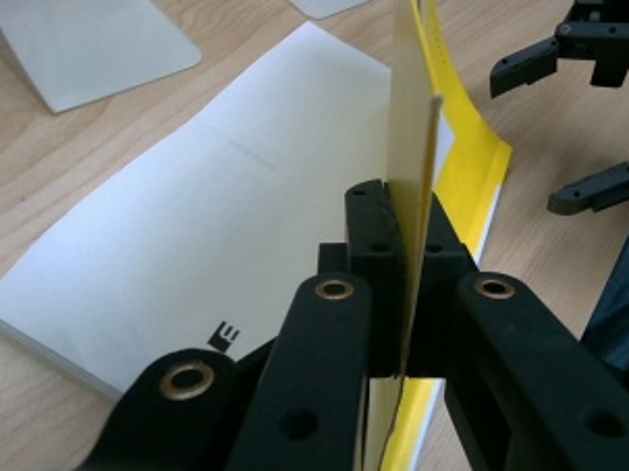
**What's the distance to pixel (x=108, y=156) from the camera position? In millimetres, please. Tell me briefly.**
I'd say 207 millimetres.

**Tell me: pixel (x=5, y=303) or pixel (x=154, y=158), which is nearer the camera? Tell me briefly.**
The nearer one is pixel (x=5, y=303).

**From where this photo was taken, how far away is pixel (x=38, y=347)? In millimetres, please. Tell me briefly.**
Roughly 162 millimetres from the viewpoint.

**In three-dimensional space, how far apart are pixel (x=578, y=322) and pixel (x=108, y=156)? In millimetres, please. Tell me briefly.**
I'd say 247 millimetres.

